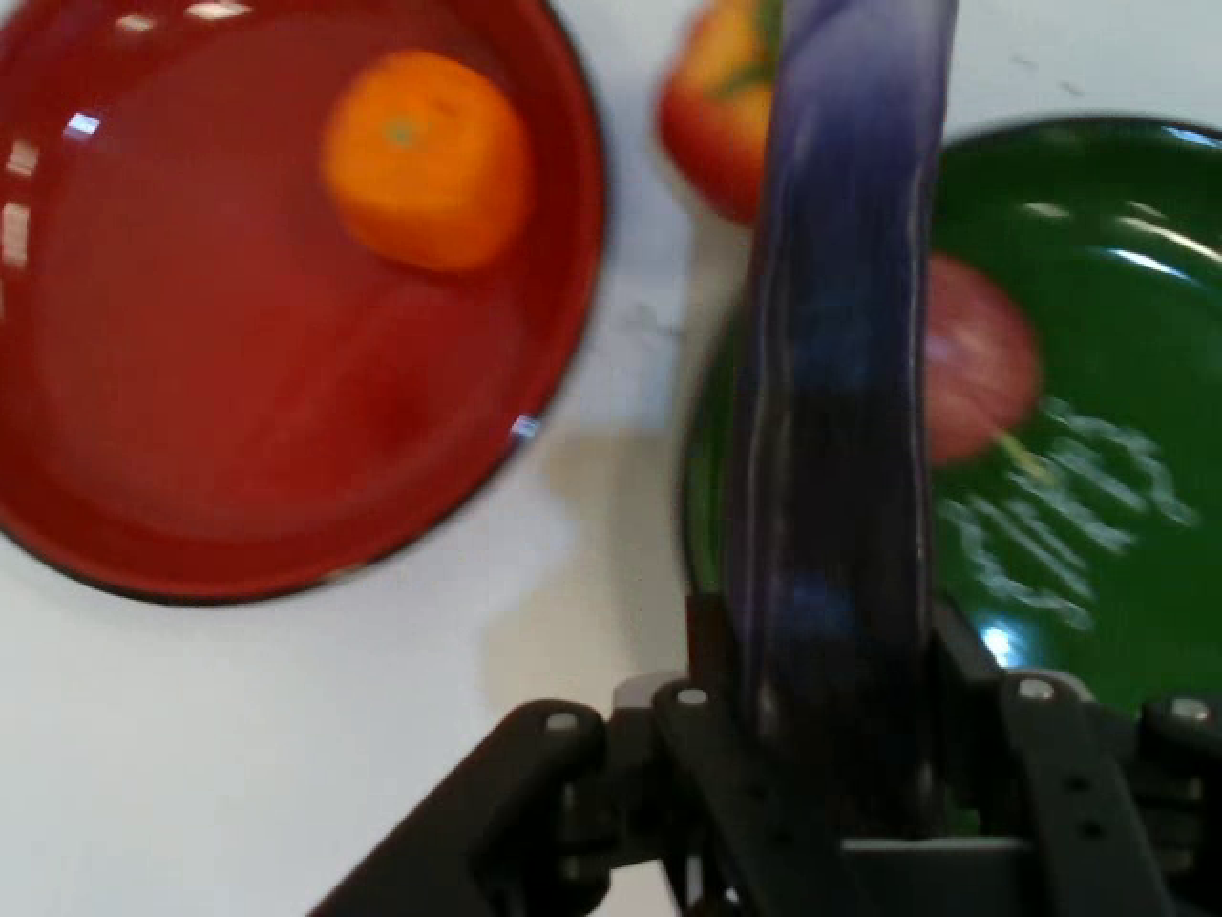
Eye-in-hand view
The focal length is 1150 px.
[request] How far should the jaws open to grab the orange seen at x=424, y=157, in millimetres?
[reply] 69 millimetres.
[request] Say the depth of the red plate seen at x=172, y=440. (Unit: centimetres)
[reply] 40.2 centimetres.
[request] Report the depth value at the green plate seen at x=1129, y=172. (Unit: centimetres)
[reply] 36.5 centimetres.
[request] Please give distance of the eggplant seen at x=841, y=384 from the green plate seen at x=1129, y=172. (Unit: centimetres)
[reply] 25.2 centimetres.
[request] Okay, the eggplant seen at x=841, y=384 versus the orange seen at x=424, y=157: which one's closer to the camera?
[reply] The eggplant.
